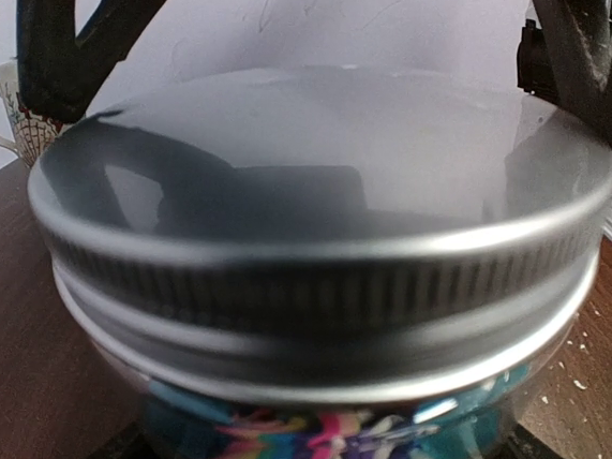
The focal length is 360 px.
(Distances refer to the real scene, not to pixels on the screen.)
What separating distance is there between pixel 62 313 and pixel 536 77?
0.466 meters

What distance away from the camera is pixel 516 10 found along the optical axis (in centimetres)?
46.1

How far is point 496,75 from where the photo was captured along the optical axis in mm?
524

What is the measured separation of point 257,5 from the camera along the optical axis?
0.486 metres

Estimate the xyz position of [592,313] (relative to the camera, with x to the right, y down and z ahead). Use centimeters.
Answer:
(15.3, 4.4, 14.7)

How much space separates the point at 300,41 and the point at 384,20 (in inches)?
5.33

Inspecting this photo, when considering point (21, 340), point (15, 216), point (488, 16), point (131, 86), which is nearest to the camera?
point (21, 340)

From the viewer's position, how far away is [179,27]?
19.71 inches

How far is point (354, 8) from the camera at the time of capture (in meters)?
0.484

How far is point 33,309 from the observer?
164 millimetres

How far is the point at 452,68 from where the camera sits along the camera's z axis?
20.64 inches

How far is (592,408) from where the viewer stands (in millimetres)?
102

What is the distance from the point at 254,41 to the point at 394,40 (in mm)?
221

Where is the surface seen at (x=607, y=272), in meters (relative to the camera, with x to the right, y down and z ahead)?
(0.193, 0.027, 0.174)

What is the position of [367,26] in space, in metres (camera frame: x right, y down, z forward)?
(0.092, -0.318, 0.498)

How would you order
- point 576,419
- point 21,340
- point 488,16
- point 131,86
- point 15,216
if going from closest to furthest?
point 576,419, point 21,340, point 15,216, point 488,16, point 131,86

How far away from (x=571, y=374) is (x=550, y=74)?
329 mm

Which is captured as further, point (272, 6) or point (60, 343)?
point (272, 6)

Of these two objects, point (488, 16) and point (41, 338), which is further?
point (488, 16)

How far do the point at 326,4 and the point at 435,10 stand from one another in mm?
174

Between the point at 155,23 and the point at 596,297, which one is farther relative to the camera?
the point at 155,23

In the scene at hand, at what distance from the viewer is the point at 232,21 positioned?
0.499 metres

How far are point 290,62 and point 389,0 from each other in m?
0.186
